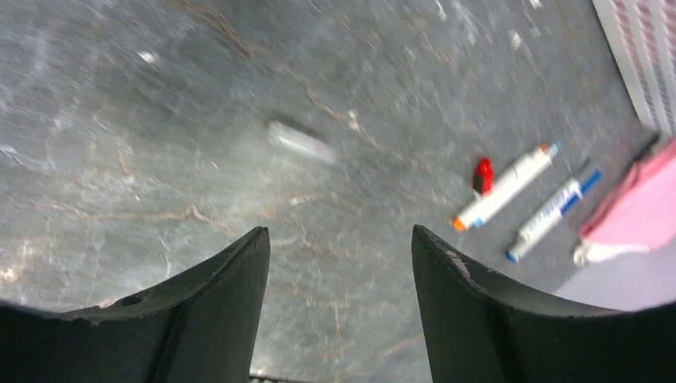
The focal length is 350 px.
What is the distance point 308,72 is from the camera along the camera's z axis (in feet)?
0.571

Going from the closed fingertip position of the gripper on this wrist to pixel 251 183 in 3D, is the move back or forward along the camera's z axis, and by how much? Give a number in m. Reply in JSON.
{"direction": "forward", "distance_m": 0.045}

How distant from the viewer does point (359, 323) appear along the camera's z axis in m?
0.346

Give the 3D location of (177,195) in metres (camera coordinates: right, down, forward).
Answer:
(-0.086, 0.002, 0.178)

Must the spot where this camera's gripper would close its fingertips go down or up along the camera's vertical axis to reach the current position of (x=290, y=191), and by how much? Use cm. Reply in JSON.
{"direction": "up", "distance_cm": 1.9}

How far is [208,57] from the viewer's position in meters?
0.149

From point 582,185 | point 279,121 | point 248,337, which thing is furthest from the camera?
point 582,185

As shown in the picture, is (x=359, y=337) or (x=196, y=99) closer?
(x=196, y=99)

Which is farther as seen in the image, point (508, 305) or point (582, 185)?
point (582, 185)

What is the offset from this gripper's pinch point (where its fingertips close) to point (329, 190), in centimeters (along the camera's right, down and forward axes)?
(-0.7, -2.0, 7.7)

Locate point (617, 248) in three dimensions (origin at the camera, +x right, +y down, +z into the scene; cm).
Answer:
(44.4, 9.1, 55.2)

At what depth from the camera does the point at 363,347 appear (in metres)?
0.381

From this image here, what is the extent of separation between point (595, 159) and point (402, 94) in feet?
1.034

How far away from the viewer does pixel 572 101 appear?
304 mm

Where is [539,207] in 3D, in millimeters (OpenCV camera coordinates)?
(227, 18, 396)

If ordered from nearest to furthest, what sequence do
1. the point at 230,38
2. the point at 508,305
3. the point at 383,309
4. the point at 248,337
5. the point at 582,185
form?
the point at 508,305, the point at 248,337, the point at 230,38, the point at 383,309, the point at 582,185

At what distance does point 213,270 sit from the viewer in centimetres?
9.5

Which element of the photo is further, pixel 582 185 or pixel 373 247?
pixel 582 185

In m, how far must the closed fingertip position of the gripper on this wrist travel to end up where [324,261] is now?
0.121

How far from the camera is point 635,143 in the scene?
427mm

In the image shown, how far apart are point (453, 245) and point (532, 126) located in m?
0.133

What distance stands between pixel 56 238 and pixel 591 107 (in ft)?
1.376

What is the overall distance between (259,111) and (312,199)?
0.232 feet

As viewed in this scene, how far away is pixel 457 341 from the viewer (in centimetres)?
8.8

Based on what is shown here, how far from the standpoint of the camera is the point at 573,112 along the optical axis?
0.316m

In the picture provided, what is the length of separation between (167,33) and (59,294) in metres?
0.146

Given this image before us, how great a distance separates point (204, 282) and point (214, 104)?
0.333 feet
